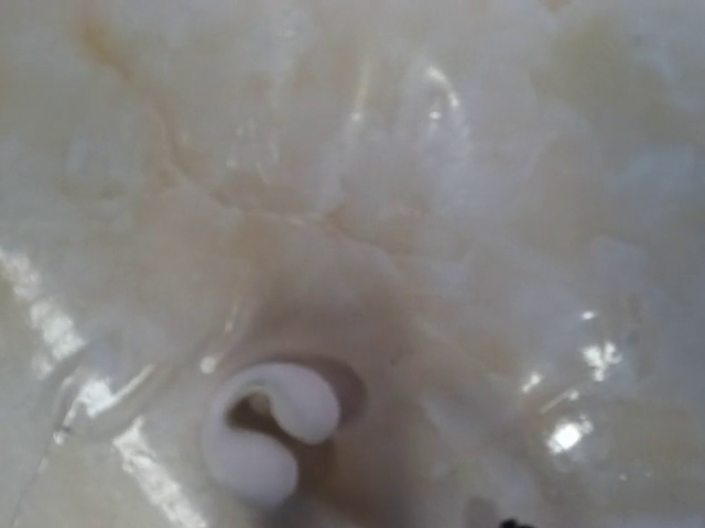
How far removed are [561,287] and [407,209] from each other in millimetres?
36

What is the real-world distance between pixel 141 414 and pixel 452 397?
0.064 m

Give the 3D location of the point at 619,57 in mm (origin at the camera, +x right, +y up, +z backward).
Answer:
(58, 44, -109)

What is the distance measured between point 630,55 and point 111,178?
4.41 inches

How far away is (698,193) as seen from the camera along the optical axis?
11.0 centimetres

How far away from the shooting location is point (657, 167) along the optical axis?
110 mm

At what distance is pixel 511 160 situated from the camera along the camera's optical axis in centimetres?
10.9

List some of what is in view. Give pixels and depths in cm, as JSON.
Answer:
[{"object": "earbud", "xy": [268, 439], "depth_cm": 11.0}]

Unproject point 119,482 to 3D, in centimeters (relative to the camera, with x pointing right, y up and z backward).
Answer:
(-4.8, -4.6, -11.0)

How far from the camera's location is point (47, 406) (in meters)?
0.109

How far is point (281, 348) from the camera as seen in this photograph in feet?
0.360

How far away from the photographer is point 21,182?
10.8 cm

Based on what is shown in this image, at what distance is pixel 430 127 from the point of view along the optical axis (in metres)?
0.109

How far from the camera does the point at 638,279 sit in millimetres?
111

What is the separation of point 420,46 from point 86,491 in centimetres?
11.7
